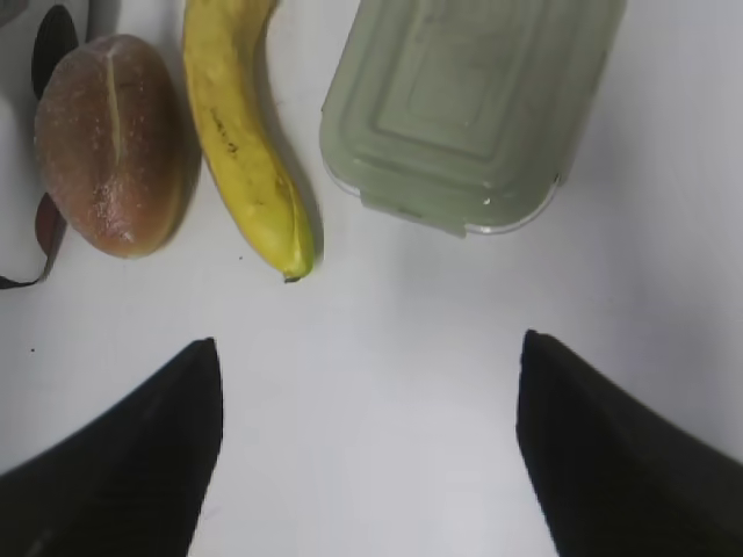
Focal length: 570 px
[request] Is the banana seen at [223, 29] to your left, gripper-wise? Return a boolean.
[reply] true
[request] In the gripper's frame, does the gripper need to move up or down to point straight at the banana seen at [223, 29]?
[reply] up
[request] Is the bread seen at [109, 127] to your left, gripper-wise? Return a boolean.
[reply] true
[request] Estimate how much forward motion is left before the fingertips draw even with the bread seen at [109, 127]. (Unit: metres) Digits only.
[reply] 0.168
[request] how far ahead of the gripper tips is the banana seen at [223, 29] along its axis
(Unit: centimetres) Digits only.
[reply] 20.6
